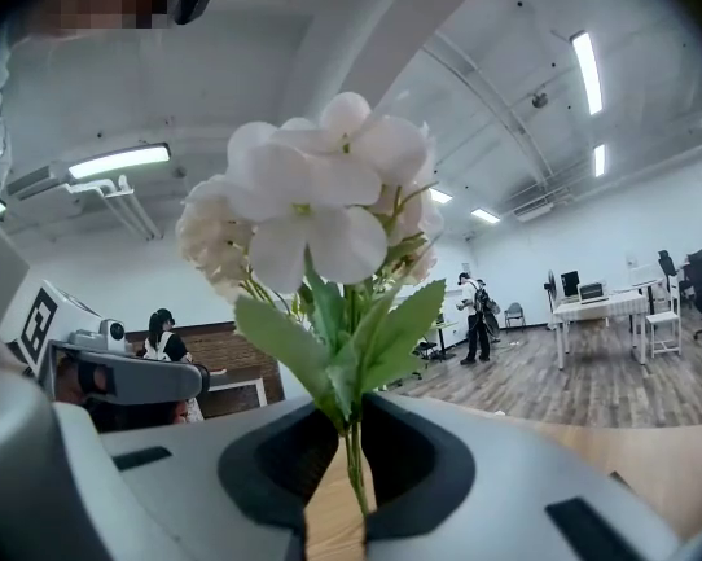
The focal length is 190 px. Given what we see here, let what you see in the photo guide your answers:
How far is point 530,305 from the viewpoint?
13.148 feet

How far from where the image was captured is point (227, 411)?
2.10 m

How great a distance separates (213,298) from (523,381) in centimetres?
420.6

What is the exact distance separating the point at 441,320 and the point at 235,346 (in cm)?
379.6

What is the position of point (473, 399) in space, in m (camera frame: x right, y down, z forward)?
(1.398, 1.327, 1.765)

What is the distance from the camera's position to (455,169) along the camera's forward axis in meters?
3.01

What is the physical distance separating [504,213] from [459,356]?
12.301 feet

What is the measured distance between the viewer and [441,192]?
274.8 cm

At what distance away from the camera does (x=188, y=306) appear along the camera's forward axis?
222.8 centimetres

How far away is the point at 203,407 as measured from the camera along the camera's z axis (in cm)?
199.2

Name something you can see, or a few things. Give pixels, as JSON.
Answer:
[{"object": "blooms", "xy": [305, 215]}]

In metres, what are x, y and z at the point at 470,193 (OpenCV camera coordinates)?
(2.596, -1.936, 3.743)

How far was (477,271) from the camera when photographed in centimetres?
537.8

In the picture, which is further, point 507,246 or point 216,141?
point 507,246

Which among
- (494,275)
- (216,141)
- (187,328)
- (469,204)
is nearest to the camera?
(216,141)

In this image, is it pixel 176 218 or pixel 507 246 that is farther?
pixel 507 246

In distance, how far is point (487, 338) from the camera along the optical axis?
2.91 meters

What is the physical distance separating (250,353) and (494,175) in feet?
17.51
